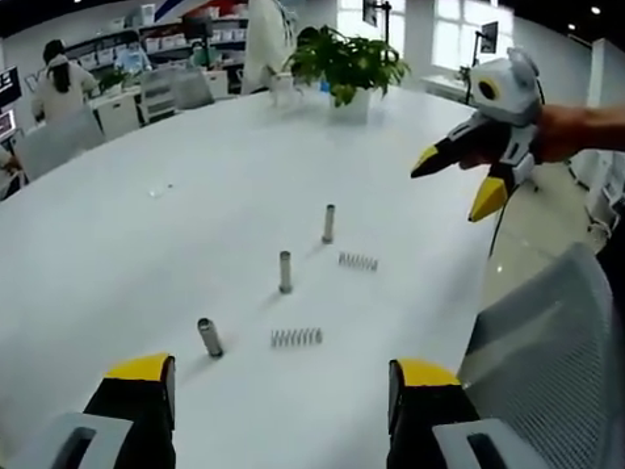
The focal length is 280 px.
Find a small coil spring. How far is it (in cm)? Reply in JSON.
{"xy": [281, 336], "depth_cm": 28.0}
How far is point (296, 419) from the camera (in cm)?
21.0
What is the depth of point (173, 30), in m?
4.153
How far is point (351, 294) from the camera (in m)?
0.322
